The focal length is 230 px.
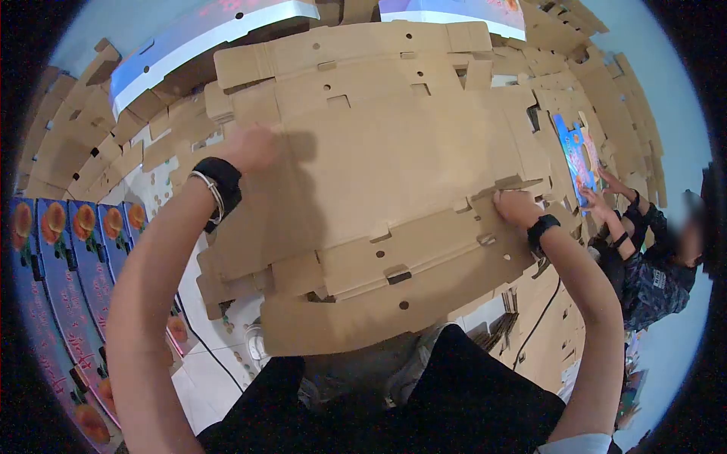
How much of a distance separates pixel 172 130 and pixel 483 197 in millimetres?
775

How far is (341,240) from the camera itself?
39.7cm

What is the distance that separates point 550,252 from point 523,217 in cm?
11.5

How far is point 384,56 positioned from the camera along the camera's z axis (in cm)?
39.2

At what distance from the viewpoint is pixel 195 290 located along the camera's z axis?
1.386 feet

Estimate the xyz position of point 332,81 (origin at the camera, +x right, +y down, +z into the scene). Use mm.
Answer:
(-62, -270, 384)

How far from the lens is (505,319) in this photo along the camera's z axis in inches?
21.70

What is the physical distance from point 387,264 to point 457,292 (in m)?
0.118

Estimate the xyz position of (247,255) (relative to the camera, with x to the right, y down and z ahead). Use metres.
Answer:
(-0.205, 0.059, 0.368)

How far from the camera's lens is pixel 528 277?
49.5cm

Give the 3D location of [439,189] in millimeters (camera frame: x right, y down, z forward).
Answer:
(146, -64, 433)

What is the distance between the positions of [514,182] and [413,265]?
322 mm

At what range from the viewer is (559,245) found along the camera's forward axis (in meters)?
0.254

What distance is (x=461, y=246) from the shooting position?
367 millimetres

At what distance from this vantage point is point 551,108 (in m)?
0.576

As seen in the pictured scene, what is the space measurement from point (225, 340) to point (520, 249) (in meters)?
0.665

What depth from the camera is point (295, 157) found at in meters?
0.387
